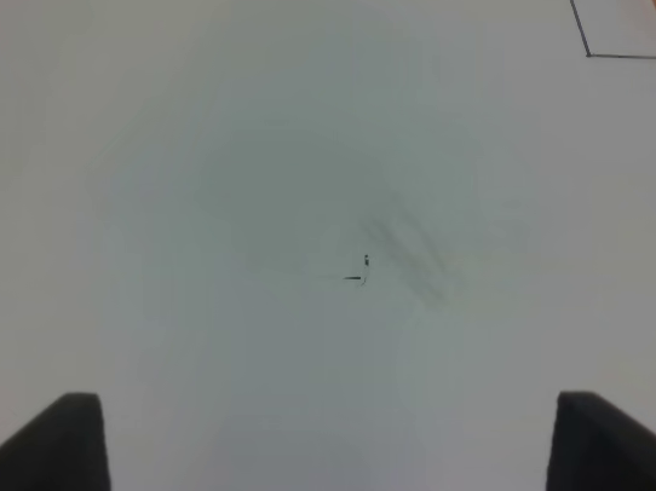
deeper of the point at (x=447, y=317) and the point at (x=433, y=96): The point at (x=433, y=96).
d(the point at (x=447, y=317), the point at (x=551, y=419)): 7 centimetres.
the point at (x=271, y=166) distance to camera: 44 centimetres.
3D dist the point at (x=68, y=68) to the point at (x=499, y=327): 32 centimetres.
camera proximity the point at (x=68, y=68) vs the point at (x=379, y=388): The point at (x=379, y=388).
